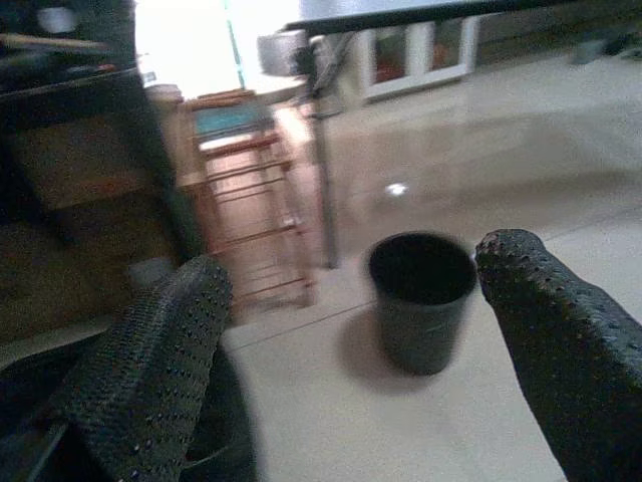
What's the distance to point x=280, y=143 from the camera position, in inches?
The depth is 35.8 in.

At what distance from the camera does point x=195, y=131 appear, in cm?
106.8 cm or so.

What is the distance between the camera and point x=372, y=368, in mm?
Point x=372, y=368 sits about 948 mm away.

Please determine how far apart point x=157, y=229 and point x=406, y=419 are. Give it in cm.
I'd say 73.3 cm.

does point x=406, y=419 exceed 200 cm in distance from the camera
no

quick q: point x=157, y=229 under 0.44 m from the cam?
no

